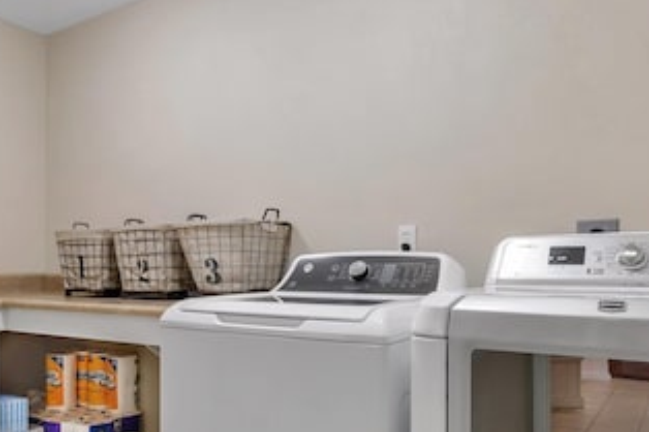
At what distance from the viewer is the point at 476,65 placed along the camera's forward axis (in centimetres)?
207

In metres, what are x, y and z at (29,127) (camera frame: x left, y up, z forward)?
(1.71, 0.51, 3.31)

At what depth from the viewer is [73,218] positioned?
3.24 metres

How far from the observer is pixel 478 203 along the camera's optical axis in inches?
80.3

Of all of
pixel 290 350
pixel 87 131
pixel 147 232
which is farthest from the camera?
pixel 87 131

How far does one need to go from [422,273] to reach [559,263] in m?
0.44

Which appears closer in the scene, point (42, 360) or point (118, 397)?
point (118, 397)

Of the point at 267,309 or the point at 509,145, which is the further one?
the point at 509,145

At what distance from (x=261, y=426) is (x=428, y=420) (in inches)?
16.6

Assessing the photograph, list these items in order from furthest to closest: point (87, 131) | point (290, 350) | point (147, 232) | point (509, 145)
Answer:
point (87, 131), point (147, 232), point (509, 145), point (290, 350)

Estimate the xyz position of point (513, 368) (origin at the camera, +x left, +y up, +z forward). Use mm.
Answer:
(-367, -303, 1175)

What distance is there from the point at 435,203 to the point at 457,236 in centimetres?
15

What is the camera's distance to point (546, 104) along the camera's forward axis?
6.38 feet

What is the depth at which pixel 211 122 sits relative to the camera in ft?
8.83

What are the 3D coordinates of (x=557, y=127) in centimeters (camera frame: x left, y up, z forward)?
(-72, 28, 192)

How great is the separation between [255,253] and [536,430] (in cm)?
130

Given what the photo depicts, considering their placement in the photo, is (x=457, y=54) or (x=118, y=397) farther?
(x=118, y=397)

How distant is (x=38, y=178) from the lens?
132 inches

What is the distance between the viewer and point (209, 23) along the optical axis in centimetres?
272

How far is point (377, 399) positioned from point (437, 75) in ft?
4.25

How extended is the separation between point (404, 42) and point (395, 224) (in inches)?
26.2

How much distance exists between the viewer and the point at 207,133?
2.70 meters

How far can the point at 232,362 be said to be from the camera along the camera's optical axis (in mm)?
1442
